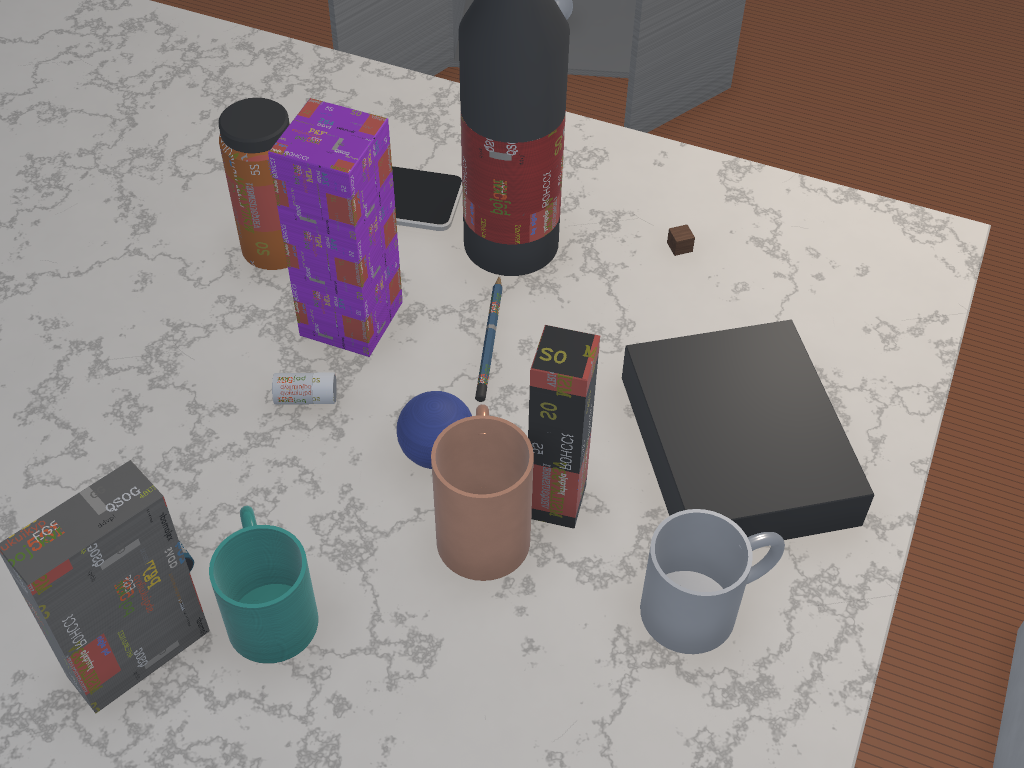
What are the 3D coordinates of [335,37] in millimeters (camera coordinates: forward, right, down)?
(2158, -291, -572)

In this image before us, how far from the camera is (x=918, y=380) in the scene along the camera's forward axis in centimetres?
111.0

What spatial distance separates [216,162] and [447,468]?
0.483 m

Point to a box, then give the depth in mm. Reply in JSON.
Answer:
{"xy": [108, 584], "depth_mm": 831}

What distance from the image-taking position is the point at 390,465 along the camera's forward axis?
3.437 ft

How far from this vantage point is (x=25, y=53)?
1.383 metres

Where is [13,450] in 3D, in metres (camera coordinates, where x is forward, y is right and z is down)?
(1.053, -0.402, 0.054)

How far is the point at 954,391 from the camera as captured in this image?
1.939m

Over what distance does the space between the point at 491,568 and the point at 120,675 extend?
271 mm

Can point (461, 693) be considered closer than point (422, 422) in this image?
Yes

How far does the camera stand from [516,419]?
3.538ft

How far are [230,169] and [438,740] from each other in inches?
19.81

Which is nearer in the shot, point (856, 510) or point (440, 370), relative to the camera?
point (856, 510)

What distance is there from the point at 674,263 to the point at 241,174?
39.4cm

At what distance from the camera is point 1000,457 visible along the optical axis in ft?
6.110

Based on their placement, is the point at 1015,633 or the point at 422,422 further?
the point at 1015,633

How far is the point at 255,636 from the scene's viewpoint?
905 mm

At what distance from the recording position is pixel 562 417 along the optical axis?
0.908 meters
